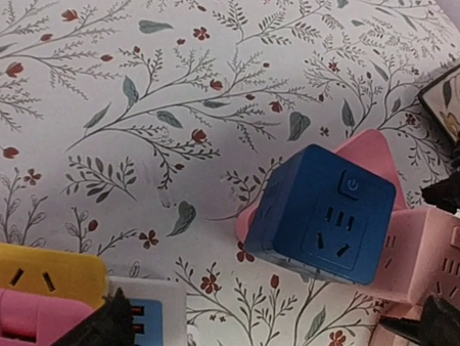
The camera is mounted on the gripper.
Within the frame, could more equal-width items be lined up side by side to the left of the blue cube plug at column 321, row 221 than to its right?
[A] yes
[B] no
[A]
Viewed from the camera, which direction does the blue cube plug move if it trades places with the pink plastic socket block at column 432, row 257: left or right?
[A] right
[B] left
[A]
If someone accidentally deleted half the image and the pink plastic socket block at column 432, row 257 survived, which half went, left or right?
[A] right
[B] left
[B]
